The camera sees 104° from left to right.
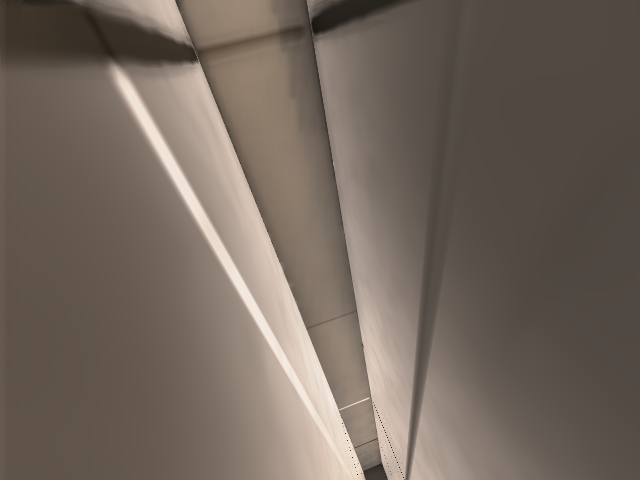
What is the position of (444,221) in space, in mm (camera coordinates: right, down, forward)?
(47, -7, 95)

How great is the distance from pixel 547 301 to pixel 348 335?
0.371m

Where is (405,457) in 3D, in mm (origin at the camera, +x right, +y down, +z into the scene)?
(126, 320, 368)

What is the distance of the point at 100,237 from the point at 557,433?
12.2 cm

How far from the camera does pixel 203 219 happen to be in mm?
74

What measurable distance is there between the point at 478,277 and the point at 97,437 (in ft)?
0.324

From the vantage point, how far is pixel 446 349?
12.8 centimetres

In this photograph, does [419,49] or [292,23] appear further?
[292,23]

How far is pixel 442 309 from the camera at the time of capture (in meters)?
0.119

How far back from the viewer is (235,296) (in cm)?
8.1

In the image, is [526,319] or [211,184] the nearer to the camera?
[526,319]

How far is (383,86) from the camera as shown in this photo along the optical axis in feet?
0.352

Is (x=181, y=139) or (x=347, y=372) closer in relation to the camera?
(x=181, y=139)

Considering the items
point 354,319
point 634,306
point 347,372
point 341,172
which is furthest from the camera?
point 347,372

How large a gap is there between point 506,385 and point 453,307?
0.031 metres

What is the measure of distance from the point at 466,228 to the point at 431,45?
57 mm

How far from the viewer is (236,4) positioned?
159 millimetres

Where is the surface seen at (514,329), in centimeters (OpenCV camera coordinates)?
(6.1, 2.8, 7.8)

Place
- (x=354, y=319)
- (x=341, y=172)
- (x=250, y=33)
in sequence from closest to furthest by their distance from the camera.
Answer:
(x=250, y=33) → (x=341, y=172) → (x=354, y=319)

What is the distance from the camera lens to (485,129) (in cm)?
6.6

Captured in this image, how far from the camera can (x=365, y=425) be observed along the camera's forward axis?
0.678 m

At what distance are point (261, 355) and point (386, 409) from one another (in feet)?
1.343

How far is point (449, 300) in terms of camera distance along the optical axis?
0.110 metres
